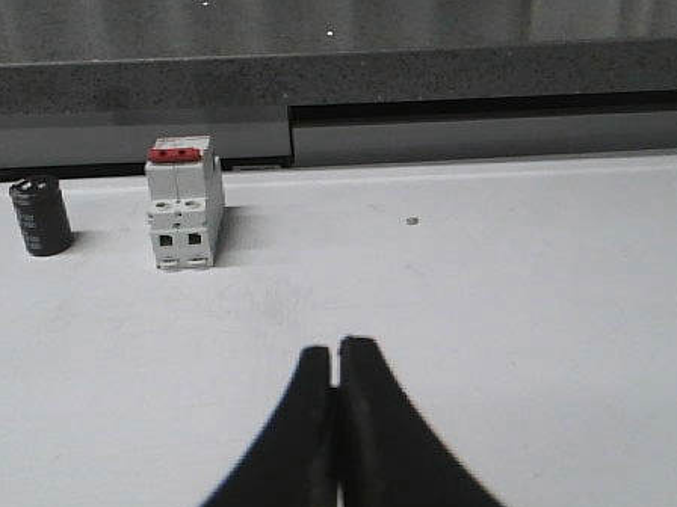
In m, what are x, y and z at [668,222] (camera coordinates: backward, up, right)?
(-0.498, 0.021, 0.219)

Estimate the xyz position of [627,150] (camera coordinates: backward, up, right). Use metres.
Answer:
(-0.590, 0.082, 0.229)

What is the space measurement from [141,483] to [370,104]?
0.35 m

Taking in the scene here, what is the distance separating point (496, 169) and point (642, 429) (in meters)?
0.27

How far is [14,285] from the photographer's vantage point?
46.1 cm

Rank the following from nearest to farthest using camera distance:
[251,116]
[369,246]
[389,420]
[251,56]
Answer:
1. [389,420]
2. [369,246]
3. [251,56]
4. [251,116]

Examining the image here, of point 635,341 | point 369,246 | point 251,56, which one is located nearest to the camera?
point 635,341

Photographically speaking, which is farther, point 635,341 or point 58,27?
point 58,27

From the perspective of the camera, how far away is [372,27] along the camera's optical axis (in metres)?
0.57

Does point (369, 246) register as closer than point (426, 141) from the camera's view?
Yes

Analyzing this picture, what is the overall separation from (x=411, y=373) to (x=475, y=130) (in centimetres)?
26.3

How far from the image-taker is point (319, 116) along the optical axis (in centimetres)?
58.3

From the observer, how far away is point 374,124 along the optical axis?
581mm

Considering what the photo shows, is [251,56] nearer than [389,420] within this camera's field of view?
No

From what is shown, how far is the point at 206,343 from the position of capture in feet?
1.34

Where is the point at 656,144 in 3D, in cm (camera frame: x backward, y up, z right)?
(-58.8, 8.7, 25.1)

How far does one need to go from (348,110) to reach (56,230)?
0.774 feet

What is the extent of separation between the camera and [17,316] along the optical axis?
43.6 centimetres

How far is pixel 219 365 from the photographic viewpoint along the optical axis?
39.4cm

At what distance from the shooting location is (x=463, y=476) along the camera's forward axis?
0.08 meters

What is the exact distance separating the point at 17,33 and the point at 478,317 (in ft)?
1.41

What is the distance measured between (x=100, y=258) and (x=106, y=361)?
10.7 centimetres

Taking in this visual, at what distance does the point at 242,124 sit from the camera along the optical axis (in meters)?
0.57
